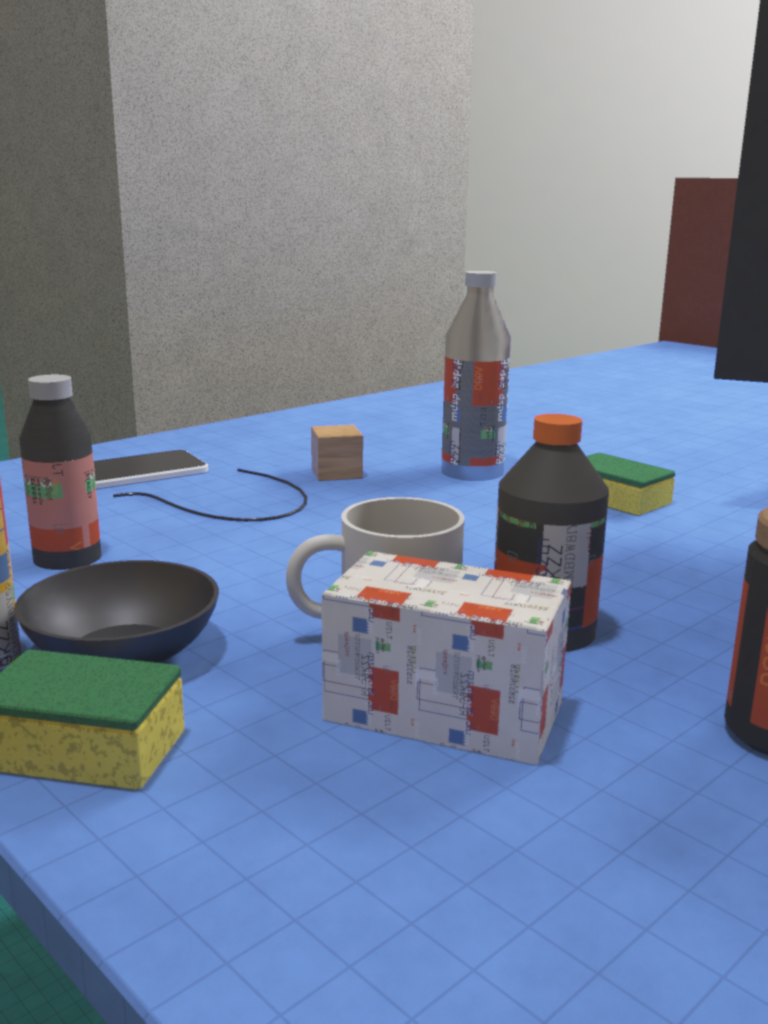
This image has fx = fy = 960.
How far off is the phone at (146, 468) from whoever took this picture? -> Roughly 97.0cm.
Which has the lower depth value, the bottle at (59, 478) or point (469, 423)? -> The bottle at (59, 478) is in front.
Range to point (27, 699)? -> It's roughly 47.4cm from the lens.
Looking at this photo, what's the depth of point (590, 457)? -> It's roughly 93.6cm from the lens.
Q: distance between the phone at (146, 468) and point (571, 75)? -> It comes to 238.1cm.
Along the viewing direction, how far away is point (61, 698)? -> Depth: 47.5cm.
